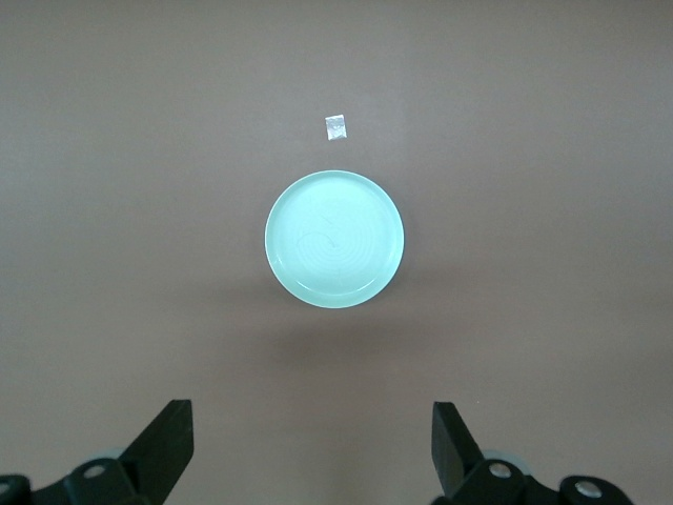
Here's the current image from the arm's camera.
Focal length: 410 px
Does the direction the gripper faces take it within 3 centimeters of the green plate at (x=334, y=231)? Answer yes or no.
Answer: no
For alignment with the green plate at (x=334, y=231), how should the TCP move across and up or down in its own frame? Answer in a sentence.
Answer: Aligning the claw with the green plate at (x=334, y=231) in gripper coordinates takes 0.3 centimeters to the right and 6.2 centimeters up.
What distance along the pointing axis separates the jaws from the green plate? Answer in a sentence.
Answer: The along-axis distance from the fingertips to the green plate works out to 39.8 centimeters.
